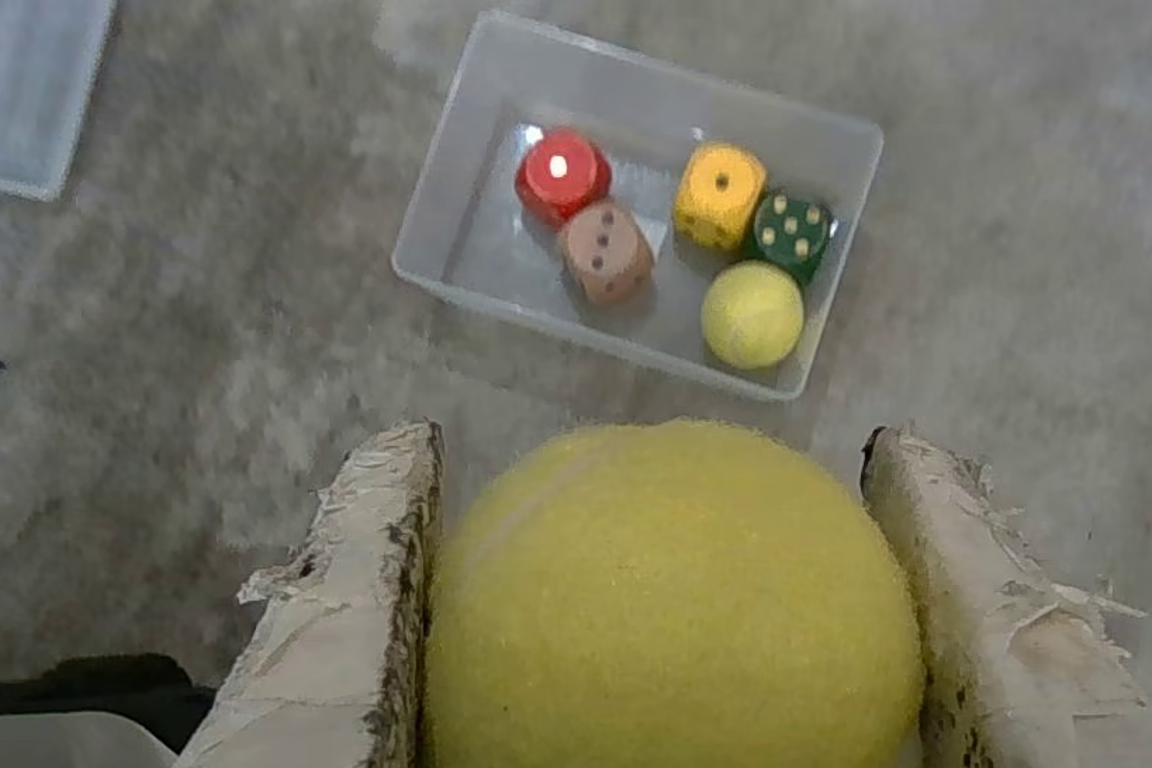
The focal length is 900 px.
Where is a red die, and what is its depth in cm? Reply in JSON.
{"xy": [563, 175], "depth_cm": 57.4}
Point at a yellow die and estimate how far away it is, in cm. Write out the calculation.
Location: (719, 194)
Opposite edges: (701, 247), (736, 146)
Size in the image = √((736 − 701)² + (247 − 146)²) = 107 px
Real size ≈ 6.6 cm
Depth = focal length × real size ÷ size in the image = 900 × 6.6 ÷ 107 = 55.5 cm
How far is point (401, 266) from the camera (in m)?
0.58
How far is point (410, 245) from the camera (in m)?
0.58
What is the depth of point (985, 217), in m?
0.61
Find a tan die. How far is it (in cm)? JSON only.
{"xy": [606, 251], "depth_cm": 57.0}
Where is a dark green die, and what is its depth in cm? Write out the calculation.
Location: (791, 235)
Opposite edges: (754, 217), (825, 252)
Size in the image = √((825 − 754)² + (252 − 217)²) = 79 px
Real size ≈ 4.9 cm
Depth = focal length × real size ÷ size in the image = 900 × 4.9 ÷ 79 = 55.8 cm
